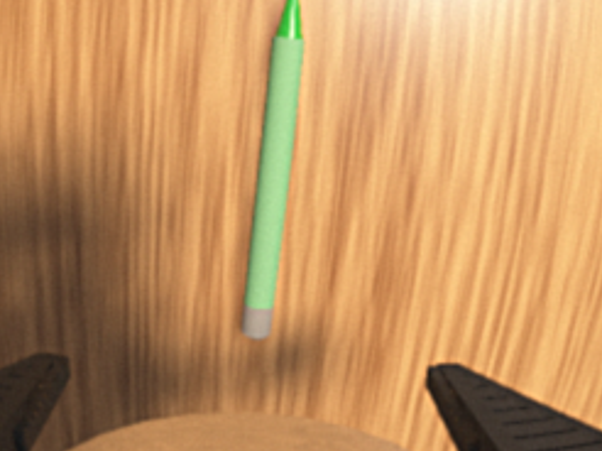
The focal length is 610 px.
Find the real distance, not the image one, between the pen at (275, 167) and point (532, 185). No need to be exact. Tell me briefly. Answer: Around 8 cm, point to point.
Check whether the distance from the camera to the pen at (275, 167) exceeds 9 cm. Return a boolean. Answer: true
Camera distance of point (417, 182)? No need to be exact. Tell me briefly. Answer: 17 cm.
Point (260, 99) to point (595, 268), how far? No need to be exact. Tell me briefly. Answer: Just about 12 cm.
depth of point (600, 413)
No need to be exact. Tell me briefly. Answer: Maybe 20 cm.
